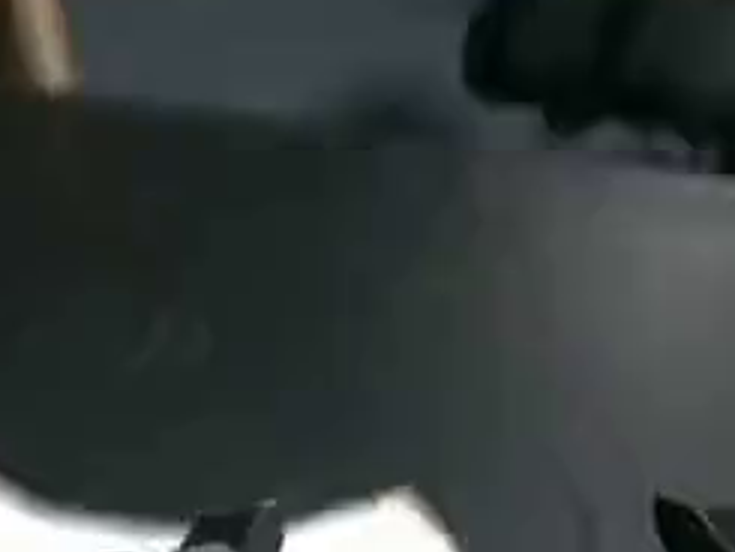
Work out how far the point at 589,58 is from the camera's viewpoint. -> 151.4 centimeters
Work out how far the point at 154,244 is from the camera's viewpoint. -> 49.2 centimeters
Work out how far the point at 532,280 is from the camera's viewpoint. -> 46.3 centimeters
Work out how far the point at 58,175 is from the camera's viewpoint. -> 54.7 centimeters
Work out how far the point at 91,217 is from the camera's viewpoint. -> 51.1 centimeters
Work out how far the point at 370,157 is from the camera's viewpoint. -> 56.7 centimeters
